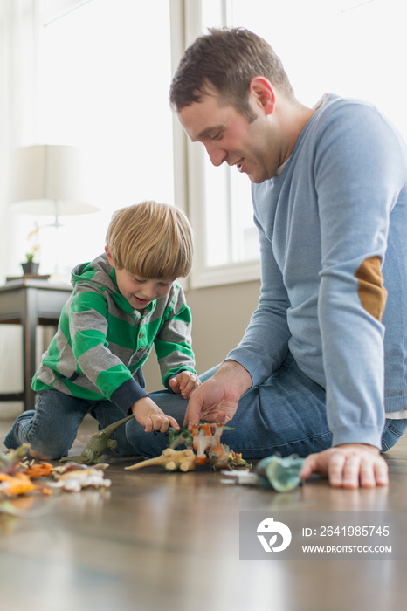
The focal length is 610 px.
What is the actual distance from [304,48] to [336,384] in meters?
1.84

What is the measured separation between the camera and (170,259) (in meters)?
1.27

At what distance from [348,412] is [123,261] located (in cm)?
66

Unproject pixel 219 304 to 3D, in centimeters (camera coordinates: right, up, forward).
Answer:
(6, 1, 242)

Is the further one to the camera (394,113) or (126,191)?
(126,191)

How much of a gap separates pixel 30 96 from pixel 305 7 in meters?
1.68

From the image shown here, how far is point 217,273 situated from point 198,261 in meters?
0.13

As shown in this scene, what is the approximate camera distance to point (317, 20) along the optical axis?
2.24 metres

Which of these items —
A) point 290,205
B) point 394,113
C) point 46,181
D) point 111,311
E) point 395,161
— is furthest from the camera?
point 46,181

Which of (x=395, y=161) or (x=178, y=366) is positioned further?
(x=178, y=366)

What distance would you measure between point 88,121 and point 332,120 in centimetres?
252

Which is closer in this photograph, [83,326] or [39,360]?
[83,326]

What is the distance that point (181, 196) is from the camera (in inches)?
103

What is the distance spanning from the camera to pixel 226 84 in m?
1.02

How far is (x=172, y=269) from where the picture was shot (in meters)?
1.28

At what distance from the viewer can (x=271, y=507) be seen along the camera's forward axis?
2.39ft

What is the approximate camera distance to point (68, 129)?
3.38 meters

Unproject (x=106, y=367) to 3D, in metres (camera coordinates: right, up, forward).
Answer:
(-0.19, -0.12, 1.21)

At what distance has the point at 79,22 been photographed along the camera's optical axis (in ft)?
10.8

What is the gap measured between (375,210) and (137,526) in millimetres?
535

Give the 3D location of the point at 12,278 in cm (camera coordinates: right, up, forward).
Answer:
(-83, 12, 265)

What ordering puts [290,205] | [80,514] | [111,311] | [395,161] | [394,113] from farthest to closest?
[394,113] → [111,311] → [290,205] → [395,161] → [80,514]

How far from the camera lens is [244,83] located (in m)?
1.02
